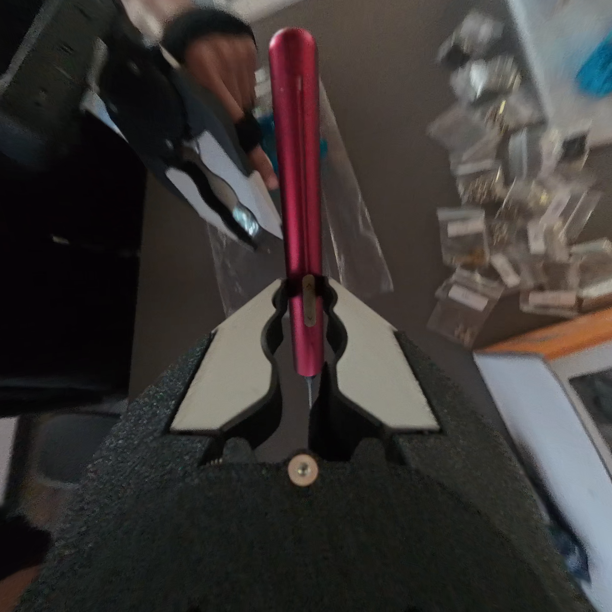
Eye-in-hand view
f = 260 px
Relative to the camera, the bag at <351, 231> sits at a depth of 10 inches.
In camera coordinates, the white box at <529, 414> has a depth of 7 inches.
Of the two, the spot at pixel <82, 32> and the spot at pixel <306, 70>, the one nearest the camera is the spot at pixel <306, 70>.
The depth of the spot at pixel <549, 434> is 6 inches.
The camera sees the spot at pixel <556, 97> at a depth of 10 inches.
The z-distance from the camera to the spot at pixel <84, 40> is 6 inches.
Relative to the camera, the spot at pixel <277, 379> sits at a depth of 3 inches.
The distance between the lens and the spot at pixel <315, 63> is 4 inches.
